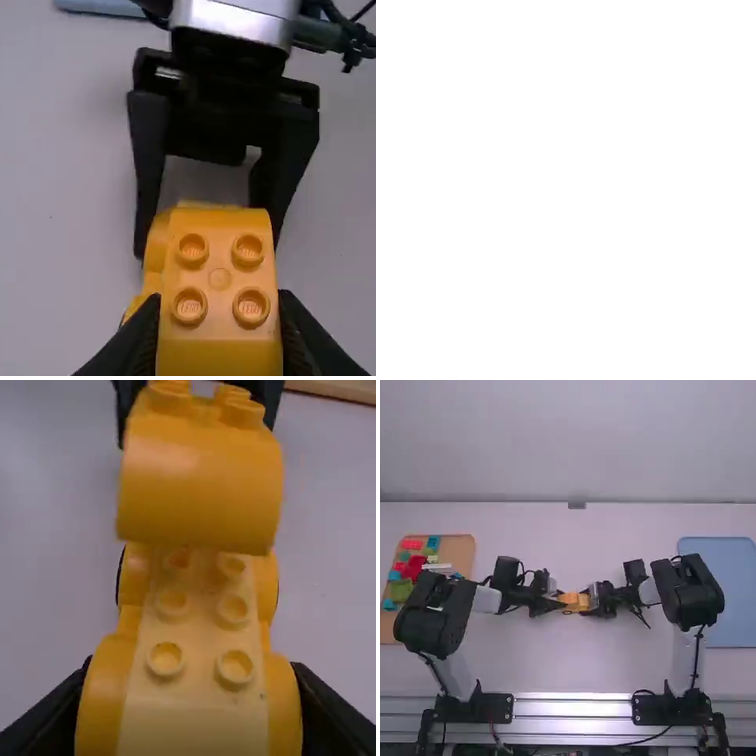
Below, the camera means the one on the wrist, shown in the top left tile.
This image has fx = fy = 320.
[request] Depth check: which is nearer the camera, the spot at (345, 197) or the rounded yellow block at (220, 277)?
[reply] the rounded yellow block at (220, 277)
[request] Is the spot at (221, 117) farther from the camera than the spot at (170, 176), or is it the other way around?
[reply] the spot at (170, 176)
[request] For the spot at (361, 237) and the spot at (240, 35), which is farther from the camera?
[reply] the spot at (361, 237)
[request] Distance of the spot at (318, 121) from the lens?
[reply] approximately 16.0 centimeters
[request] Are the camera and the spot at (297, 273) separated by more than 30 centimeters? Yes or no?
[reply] no
